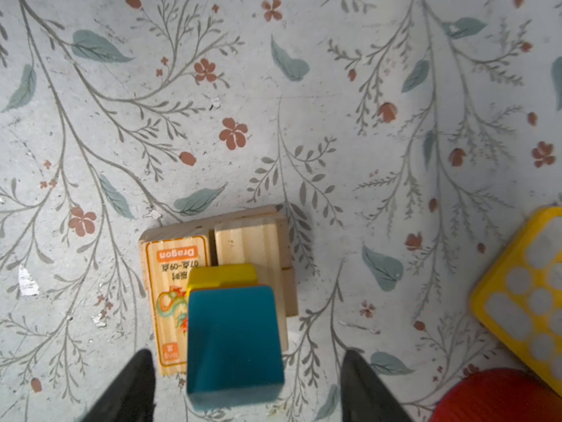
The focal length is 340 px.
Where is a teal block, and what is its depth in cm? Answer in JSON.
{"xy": [234, 360], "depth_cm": 10.9}
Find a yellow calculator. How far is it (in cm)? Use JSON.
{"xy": [561, 301], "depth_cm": 21.3}
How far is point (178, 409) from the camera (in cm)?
20.3
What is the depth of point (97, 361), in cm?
19.5
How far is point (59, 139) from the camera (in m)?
0.183
